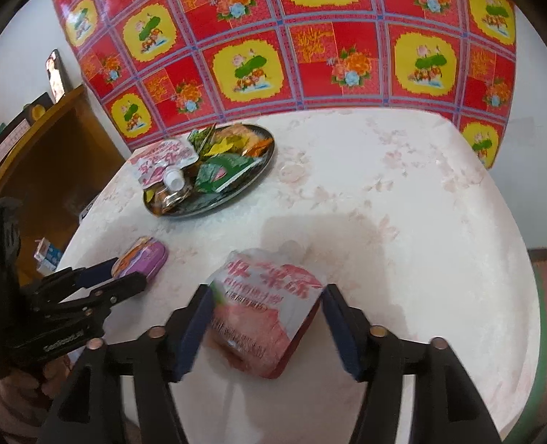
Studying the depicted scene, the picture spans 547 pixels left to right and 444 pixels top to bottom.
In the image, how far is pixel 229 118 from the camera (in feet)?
1.252

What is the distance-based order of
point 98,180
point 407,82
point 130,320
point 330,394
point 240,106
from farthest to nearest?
point 98,180
point 240,106
point 407,82
point 130,320
point 330,394

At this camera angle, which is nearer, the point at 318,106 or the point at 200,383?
the point at 200,383

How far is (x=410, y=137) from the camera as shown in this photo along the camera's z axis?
219 millimetres

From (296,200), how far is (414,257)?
11.3 cm

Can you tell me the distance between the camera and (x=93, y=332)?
93 mm

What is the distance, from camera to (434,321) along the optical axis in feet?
0.345

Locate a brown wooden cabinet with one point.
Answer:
(52, 161)

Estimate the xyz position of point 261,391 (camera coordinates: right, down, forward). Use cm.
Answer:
(-0.7, 10.3, 10.7)

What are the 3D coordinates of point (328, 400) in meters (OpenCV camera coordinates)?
(0.033, 0.103, 0.095)

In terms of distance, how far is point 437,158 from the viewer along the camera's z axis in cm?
18.8

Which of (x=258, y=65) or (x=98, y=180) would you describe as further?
(x=98, y=180)

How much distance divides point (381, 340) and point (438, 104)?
0.399 metres

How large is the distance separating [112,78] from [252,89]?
0.318 meters

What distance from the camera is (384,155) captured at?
21.1 centimetres

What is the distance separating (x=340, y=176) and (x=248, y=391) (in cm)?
19.6

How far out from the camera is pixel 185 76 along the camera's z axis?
12.41 inches

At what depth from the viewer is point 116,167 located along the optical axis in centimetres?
48.6
